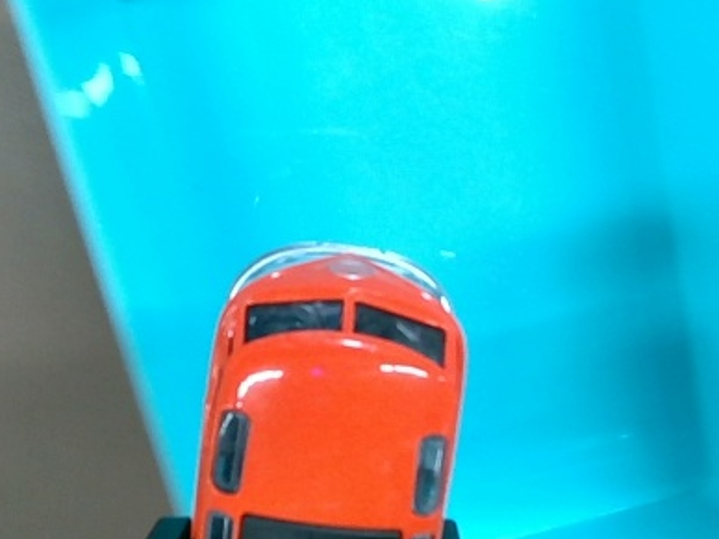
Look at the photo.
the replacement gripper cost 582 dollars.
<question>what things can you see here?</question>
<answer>a red toy vehicle and a shiny blue surface</answer>
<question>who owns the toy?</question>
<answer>can't tell from the photo</answer>
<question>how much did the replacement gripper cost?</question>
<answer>582 dollars</answer>
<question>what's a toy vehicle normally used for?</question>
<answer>it's normally used for playing or put on display as a collectible.</answer>
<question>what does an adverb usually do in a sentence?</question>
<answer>it usually modifies a verb, an adjective or another adverb.</answer>
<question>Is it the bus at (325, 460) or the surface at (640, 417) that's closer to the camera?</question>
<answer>the bus at (325, 460)</answer>
